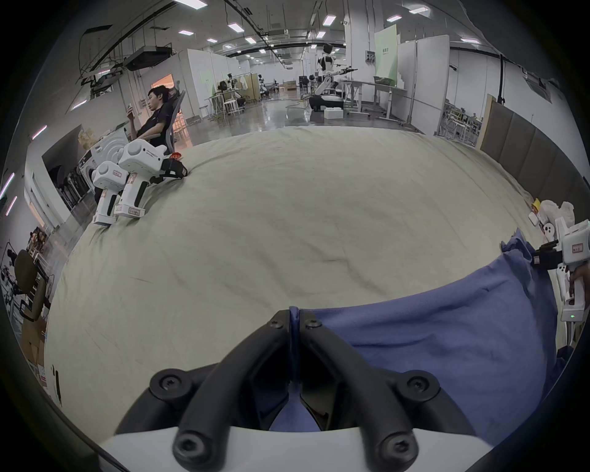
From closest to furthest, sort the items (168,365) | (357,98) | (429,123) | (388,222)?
(168,365), (388,222), (429,123), (357,98)

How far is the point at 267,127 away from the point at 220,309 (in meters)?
3.09

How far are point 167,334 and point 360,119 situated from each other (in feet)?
11.39

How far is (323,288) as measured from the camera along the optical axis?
18.2 cm

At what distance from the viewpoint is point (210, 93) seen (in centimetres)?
411.1

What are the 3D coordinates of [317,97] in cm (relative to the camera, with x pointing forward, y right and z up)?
(274.5, 45.2, 277.1)

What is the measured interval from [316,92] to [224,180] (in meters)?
3.75

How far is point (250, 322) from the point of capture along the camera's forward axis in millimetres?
161

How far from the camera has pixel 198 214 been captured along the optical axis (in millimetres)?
286

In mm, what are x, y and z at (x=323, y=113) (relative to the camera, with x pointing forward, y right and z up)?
(2804, 539, 2372)

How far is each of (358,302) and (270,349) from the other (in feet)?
0.41

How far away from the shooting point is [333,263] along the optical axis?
0.659 ft

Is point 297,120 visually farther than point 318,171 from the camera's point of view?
Yes

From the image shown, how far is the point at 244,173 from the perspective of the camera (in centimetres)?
36.8

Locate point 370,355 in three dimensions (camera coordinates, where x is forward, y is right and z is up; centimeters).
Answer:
(12.5, 6.9, -10.9)

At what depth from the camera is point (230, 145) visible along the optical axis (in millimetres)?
532

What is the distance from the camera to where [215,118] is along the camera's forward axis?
3.95m

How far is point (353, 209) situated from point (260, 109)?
5.02m

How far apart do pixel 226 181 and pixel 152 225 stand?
0.621 feet

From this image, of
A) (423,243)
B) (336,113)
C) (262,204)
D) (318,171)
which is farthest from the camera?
(336,113)

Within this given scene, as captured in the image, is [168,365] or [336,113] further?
[336,113]

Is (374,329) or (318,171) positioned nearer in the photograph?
(374,329)

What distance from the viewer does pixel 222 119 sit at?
12.366 ft
